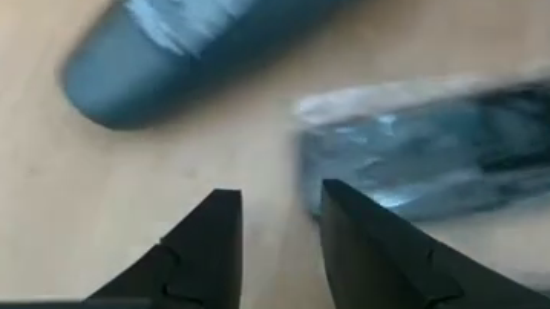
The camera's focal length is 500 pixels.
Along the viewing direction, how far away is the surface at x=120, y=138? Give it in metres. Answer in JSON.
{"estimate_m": 0.125}

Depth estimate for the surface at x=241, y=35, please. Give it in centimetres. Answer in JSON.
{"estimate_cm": 10.8}

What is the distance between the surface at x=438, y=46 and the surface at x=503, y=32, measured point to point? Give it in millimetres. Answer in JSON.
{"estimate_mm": 17}

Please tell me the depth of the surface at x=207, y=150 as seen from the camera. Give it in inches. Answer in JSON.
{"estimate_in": 4.9}

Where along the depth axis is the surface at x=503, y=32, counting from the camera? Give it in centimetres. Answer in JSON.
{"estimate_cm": 13.0}

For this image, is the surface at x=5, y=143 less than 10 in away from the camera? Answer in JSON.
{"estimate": true}

